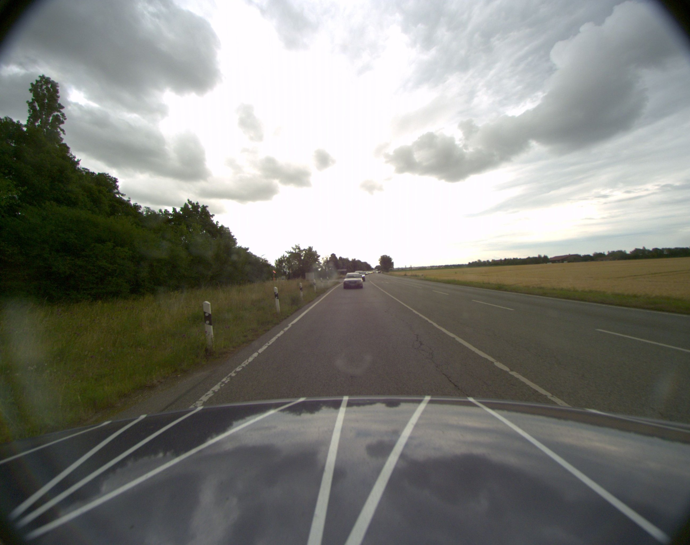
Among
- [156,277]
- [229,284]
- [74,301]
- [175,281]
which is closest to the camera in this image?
[74,301]

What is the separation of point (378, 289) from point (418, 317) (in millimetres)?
12554

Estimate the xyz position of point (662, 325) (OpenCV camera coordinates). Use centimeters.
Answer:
(847, 134, 649)

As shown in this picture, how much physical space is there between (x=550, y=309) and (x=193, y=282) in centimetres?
2298

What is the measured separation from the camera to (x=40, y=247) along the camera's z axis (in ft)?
37.4

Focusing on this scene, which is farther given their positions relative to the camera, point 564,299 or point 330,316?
point 564,299

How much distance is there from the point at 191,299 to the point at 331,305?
7257mm

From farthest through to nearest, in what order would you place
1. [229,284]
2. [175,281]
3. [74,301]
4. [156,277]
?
[229,284] > [175,281] > [156,277] > [74,301]

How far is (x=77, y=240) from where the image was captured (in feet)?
41.5

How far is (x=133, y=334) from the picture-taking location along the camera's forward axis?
6.19 m

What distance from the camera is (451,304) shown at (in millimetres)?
11247

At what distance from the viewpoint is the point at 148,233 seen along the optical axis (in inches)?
632

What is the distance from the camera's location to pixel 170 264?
643 inches

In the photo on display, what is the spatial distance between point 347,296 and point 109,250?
42.9 ft

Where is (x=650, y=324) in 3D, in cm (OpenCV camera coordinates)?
(835, 135, 665)

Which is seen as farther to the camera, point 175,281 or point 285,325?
point 175,281

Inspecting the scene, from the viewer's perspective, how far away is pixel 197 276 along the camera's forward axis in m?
20.6

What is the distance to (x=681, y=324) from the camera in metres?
6.51

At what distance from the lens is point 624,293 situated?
12.9 meters

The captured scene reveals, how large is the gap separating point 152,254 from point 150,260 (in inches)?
28.1

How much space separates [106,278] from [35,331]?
813 centimetres

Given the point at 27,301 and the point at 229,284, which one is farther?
the point at 229,284

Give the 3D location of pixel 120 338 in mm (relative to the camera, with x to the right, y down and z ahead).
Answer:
(-5716, 1596, 6122)
